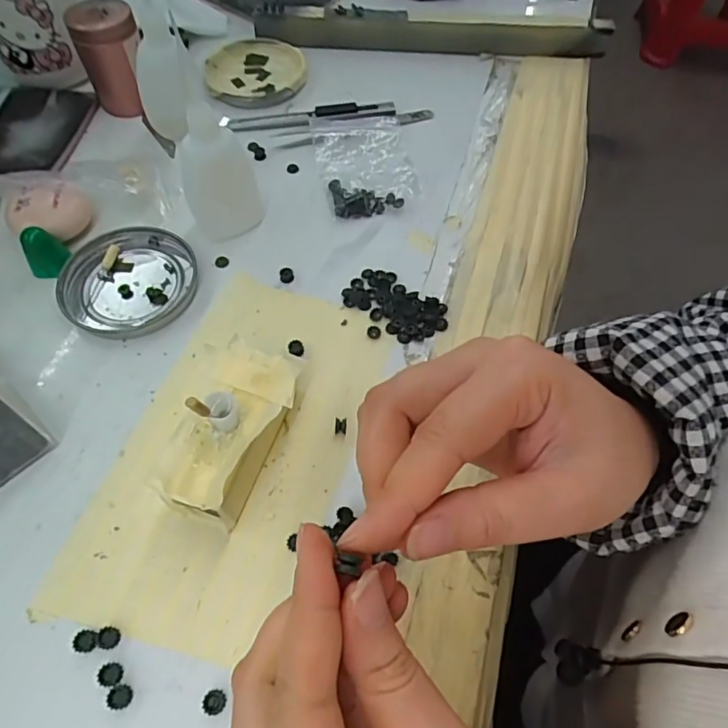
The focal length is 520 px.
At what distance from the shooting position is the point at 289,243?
0.34m

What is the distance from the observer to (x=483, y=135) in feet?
1.30

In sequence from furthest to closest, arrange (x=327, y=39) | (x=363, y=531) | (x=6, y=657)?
(x=327, y=39) > (x=6, y=657) > (x=363, y=531)

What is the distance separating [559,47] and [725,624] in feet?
1.46

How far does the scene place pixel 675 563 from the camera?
21.0 centimetres

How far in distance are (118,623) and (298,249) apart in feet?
0.74

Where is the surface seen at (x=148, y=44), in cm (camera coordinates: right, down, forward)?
(-14.1, -20.8, 34.0)

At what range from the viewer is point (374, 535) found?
0.15m

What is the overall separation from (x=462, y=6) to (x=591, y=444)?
0.51 metres

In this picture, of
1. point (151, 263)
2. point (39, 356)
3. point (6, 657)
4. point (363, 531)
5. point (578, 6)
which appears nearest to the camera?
point (363, 531)

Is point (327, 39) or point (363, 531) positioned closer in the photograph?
point (363, 531)

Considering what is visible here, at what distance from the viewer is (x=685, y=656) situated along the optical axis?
0.596ft

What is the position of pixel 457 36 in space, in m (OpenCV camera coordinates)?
(0.079, -0.276, 0.441)

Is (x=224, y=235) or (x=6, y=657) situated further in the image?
(x=224, y=235)

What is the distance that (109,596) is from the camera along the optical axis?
0.23 m

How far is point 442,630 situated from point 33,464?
21.3 cm

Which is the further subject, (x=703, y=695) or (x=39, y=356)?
(x=39, y=356)

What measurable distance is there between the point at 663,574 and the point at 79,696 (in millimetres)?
244

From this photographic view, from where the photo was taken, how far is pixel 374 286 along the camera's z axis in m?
0.32

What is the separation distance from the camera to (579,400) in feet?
0.58

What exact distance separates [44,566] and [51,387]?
0.10 meters

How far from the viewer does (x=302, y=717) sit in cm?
12.8

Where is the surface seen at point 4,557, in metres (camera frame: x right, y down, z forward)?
(-0.166, 0.089, 0.241)
